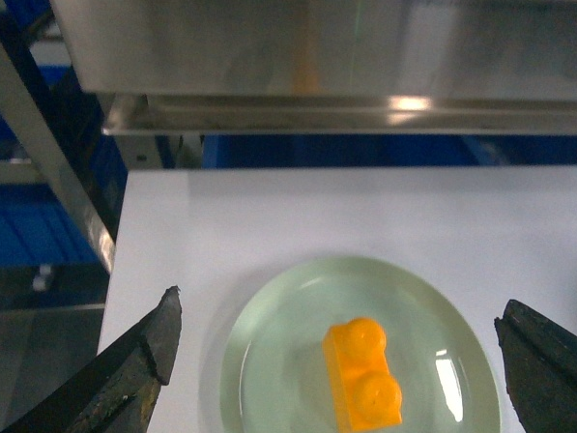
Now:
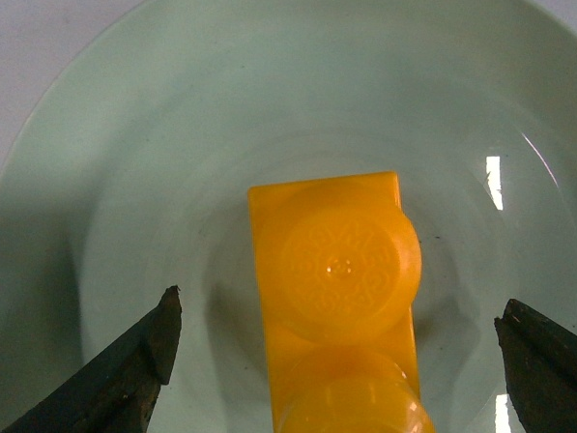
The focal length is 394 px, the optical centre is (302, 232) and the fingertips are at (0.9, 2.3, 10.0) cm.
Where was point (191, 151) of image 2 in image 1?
[296, 319]
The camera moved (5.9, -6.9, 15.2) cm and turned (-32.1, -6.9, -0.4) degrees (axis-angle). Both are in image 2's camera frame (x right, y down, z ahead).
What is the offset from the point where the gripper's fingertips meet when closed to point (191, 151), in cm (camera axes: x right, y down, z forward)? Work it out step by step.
Match in image 1: (296, 319)
Lens distortion: small
With the camera's turn undone = (296, 319) rotated by (32.1, 6.9, 0.4) degrees = (346, 91)
Disparity in x = 346 - 191 = 155 px
Pixels from centre = 346 - 302 = 44 px
Depth = (focal length · move right - pixels from centre · move ahead) / disparity = (394 · 5.9 - 44 · 15.2) / 155 = (2324.6 - 668.8) / 155 = 1655.8 / 155 = 10.7 cm
Right of the camera = (x - centre x) · depth / focal length = (191 - 302) · 10.7 / 394 = -3.0 cm
Down from the camera = (y - centre y) · depth / focal length = (151 - 232) · 10.7 / 394 = -2.2 cm
Offset = (right, down, depth) - fingertips = (-3.0, -2.2, 10.7) - (0.9, 2.3, 10.0) = (-3.9, -4.5, 0.7) cm
Between the fingers? no
